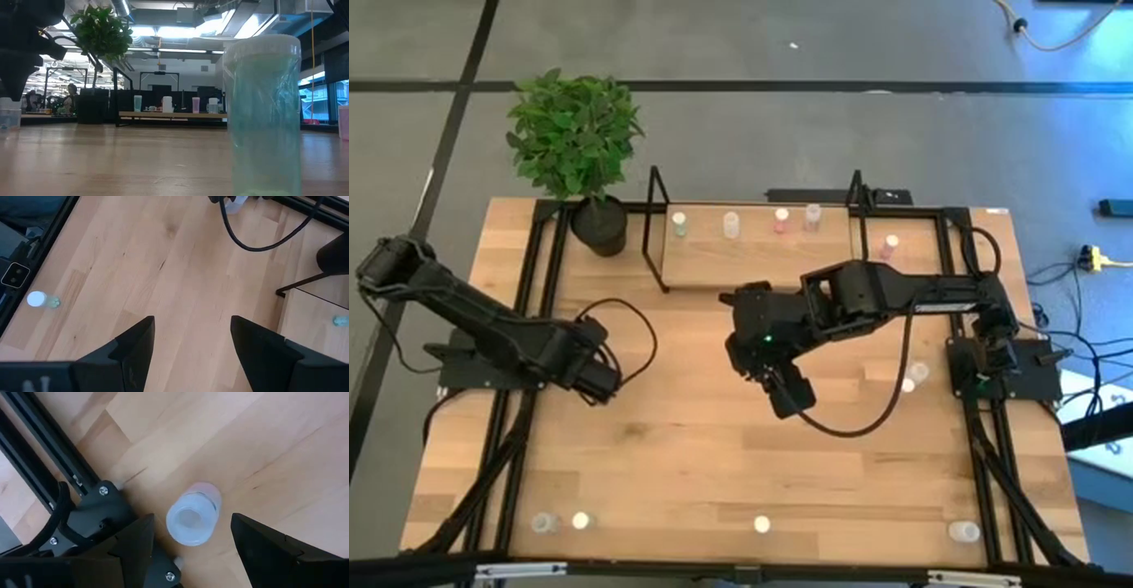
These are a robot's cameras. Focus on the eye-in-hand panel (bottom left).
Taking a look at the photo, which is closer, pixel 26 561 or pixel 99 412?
pixel 26 561

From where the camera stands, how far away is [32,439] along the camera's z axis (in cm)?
21.7

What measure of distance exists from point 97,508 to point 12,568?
148mm

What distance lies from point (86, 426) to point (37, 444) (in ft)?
0.260

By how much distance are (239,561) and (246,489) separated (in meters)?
0.072

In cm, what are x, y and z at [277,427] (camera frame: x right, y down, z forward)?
(7.9, -5.0, 13.6)

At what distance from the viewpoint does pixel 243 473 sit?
0.151m

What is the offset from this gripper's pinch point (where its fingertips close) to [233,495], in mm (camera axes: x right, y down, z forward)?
(41, -16, 49)

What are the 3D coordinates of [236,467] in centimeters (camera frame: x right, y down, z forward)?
(5.2, -2.1, 15.2)

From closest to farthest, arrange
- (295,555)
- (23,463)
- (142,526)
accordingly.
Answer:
(295,555), (142,526), (23,463)

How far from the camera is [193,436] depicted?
0.158 meters

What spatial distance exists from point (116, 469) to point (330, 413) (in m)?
0.190

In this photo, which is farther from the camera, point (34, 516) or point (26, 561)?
point (34, 516)

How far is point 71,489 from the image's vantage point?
20.1 cm

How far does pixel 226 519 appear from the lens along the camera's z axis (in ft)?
0.543

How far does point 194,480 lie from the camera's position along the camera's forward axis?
0.167 meters

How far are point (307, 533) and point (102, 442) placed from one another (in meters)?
0.213

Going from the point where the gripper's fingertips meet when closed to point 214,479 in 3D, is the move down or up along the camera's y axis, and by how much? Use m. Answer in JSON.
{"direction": "up", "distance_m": 0.030}

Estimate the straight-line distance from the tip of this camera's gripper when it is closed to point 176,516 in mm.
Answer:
11

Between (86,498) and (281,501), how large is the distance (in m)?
0.182

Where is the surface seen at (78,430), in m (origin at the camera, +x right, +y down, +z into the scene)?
(-0.110, -0.069, 0.196)

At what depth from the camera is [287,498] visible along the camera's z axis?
14.5 centimetres

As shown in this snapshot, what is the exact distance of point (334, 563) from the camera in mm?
43

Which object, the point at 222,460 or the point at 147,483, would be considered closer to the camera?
the point at 222,460

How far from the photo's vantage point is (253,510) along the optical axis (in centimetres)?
15.6

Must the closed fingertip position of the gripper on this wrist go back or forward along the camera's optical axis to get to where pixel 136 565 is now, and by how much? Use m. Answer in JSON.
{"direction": "back", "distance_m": 0.035}

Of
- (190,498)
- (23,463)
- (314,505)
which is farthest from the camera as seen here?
(23,463)
